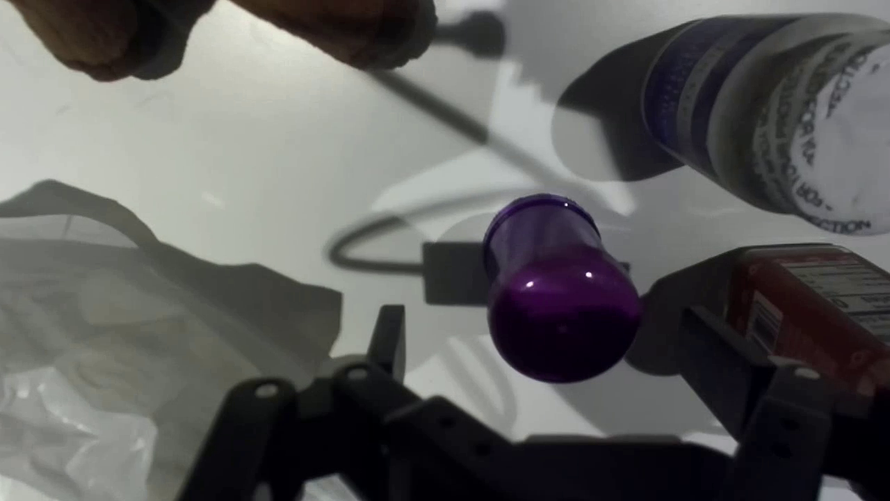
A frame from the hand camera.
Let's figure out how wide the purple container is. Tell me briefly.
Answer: Something like 39 mm.
